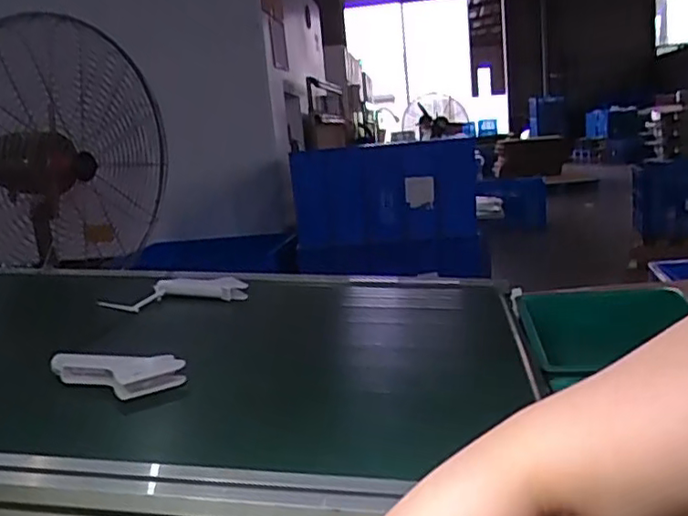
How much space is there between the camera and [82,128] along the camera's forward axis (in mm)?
1340

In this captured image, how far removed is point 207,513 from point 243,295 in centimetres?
53.9

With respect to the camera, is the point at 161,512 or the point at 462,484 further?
the point at 161,512

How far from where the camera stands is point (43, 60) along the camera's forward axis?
1.225 metres

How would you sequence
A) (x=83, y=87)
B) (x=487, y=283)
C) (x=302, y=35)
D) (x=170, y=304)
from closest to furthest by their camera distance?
(x=170, y=304) < (x=487, y=283) < (x=83, y=87) < (x=302, y=35)

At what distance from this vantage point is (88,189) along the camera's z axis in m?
1.408

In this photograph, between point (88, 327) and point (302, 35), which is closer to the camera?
point (88, 327)

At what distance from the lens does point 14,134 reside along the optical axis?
1.232 metres

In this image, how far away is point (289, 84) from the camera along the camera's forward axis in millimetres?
2665

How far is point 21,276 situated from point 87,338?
0.548ft

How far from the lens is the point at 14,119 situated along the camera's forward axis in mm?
1220

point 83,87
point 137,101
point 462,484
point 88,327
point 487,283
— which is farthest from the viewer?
point 137,101

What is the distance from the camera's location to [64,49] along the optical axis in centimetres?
124.4

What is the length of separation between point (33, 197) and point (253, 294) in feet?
2.173

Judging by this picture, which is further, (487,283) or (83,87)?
(83,87)

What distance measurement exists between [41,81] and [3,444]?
0.759 m

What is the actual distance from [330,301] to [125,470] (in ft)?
1.807

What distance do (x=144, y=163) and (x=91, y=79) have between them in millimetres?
280

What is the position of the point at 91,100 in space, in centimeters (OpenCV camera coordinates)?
(-54.4, -33.9, 132.7)

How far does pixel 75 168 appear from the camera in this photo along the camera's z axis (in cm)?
135.5

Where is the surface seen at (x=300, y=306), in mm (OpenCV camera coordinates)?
(-71, 79, 1002)

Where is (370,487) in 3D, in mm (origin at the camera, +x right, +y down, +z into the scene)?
(20, 170, 456)

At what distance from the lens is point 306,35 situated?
2.628 meters
